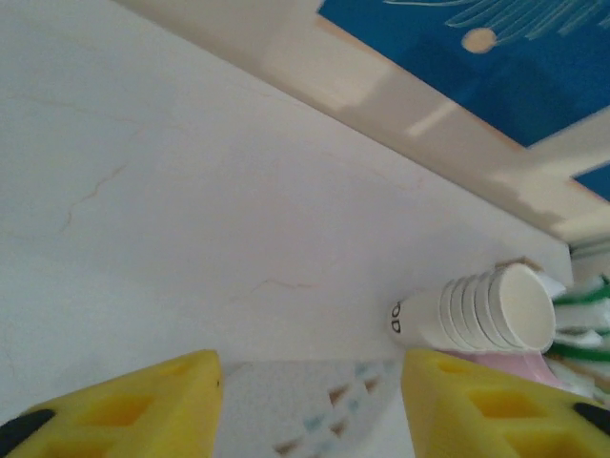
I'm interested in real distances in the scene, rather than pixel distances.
### How much is the distance from the spot at pixel (310, 140) to the spot at pixel (341, 411)?
14.7 inches.

### For this image, determine the depth of the spot at pixel (341, 411).
17.8 inches.

### Now find how far the spot at pixel (30, 323) is from the spot at pixel (289, 403).
10.7 inches.

### Looking at this photo, what's the depth of the spot at pixel (162, 202)?
16.7 inches.

### Find out if the spot at pixel (584, 37) is farther than 10 inches from the camera
Yes.

